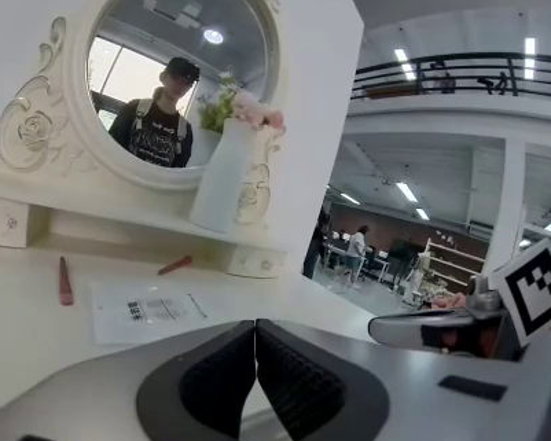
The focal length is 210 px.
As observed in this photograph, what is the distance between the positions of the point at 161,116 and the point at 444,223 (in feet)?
20.299

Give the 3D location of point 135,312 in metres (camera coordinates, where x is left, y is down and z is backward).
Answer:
(0.163, 0.109, -0.199)

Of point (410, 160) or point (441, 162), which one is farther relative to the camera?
point (410, 160)

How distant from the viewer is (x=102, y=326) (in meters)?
0.155

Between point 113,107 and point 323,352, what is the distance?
51.5 centimetres

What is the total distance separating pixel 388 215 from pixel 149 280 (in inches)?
227.09

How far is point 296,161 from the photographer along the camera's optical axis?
0.662 meters

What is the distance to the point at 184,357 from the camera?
65 mm

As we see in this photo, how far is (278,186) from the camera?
629 millimetres

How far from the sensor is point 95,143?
293 mm

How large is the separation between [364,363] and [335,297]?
52.3 cm

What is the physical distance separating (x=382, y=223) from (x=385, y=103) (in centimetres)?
368.8

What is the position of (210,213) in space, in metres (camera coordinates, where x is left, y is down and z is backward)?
(0.127, -0.014, -0.396)

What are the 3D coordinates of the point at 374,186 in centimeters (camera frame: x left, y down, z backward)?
(-231.0, -80.3, -462.6)

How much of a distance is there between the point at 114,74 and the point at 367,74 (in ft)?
12.641

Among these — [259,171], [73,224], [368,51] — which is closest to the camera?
[73,224]

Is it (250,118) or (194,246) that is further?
(194,246)

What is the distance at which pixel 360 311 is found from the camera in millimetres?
492

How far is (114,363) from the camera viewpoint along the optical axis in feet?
0.177

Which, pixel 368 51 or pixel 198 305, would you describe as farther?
pixel 368 51

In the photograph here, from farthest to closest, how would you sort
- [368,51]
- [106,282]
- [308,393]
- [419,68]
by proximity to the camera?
[368,51] > [419,68] > [106,282] > [308,393]

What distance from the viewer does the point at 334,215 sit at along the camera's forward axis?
544.0 centimetres

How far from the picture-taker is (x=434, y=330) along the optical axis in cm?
14.6
